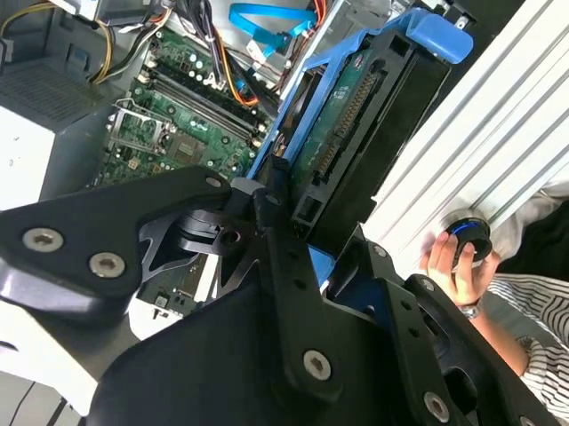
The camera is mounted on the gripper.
Question: How far apart, point to point, are the disk at [355, 133] and point [433, 41]? Reply in plain English.
Answer: Taking depth into account, the disk at [355, 133] and point [433, 41] are 3.3 cm apart.

Question: Which is the far one, point [433, 41] or point [184, 336]? Reply in plain English.
Answer: Measured from the camera, the farther of point [433, 41] and point [184, 336] is point [433, 41].

Question: Range to point [169, 335]? Reply in plain English.
Answer: In this image, the depth of point [169, 335] is roughly 6.4 cm.

Question: Quick one: depth of point [275, 201]? Reply in plain English.
Answer: Point [275, 201] sits 12.0 cm from the camera.

Question: Camera distance of the disk at [355, 133]? Reply in plain English.
Answer: Looking through the camera, the disk at [355, 133] is about 11.2 cm away.

Question: How far is point [416, 277] from where the picture was taken? Reply in plain English.
Answer: Along the camera's viewing axis, point [416, 277] is 12.0 cm out.

Question: Measure the straight-line distance from point [207, 179] to point [169, 335]. Reply in plain English.
Answer: The distance separating point [207, 179] and point [169, 335] is roughly 5.5 cm.

